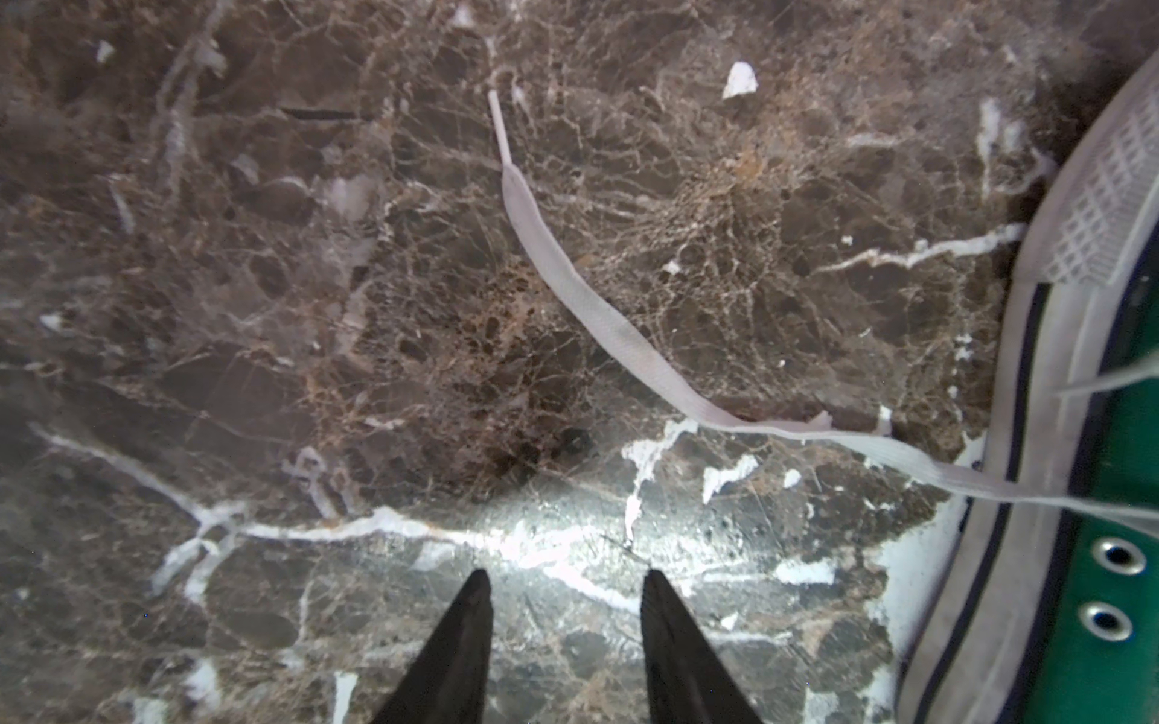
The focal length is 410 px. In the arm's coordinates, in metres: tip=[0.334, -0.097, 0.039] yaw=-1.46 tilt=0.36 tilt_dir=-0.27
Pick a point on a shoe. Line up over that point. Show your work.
Shoe: at (1040, 637)
Going straight down, the gripper lands at: (544, 522)
Error right in the picture ≈ 0.147 m
Error up in the picture ≈ -0.029 m
Picture right, in the arm's axes = (cos(yaw), sin(yaw)) = (cos(-1.46), sin(-1.46)) = (0.111, -0.994)
Picture up, in the arm's axes = (-sin(yaw), cos(yaw)) = (0.994, 0.111)
Move = error right × picture right + error up × picture up = 0.147 × (0.111, -0.994) + (-0.029) × (0.994, 0.111) = (-0.013, -0.149) m
New position = tip + move = (0.334, -0.097) + (-0.013, -0.149) = (0.321, -0.246) m
Length of the move = √((-0.013)² + (-0.149)²) = 0.150 m
Lined up to begin with (within 0.02 m)? 0.150 ≥ 0.02, so no
